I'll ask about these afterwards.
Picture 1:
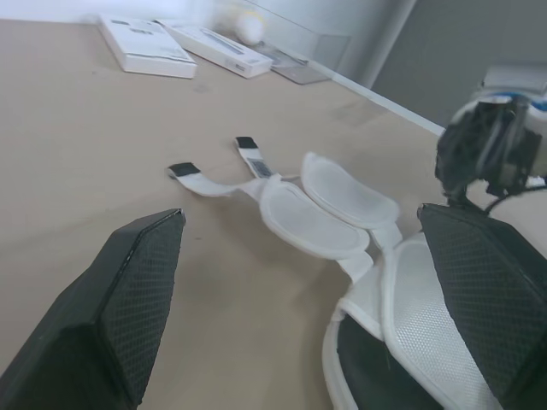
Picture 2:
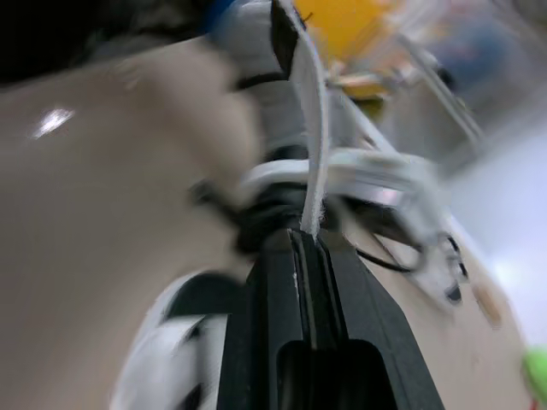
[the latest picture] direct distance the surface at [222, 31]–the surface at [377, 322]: 23.7 cm.
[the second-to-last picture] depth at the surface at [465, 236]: 7.7 cm.
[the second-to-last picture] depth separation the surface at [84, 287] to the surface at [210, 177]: 25.3 cm.
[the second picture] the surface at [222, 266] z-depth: 20.9 cm.
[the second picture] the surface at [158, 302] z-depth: 16.8 cm.
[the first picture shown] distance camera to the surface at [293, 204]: 24.0 cm.
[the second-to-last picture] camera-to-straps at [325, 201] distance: 24.6 cm.
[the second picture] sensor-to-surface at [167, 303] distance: 16.9 cm.
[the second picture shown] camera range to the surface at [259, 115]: 24.2 cm.
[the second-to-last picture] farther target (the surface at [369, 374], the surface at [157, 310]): The surface at [369, 374].
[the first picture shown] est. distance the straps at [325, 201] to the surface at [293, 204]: 2.4 cm.
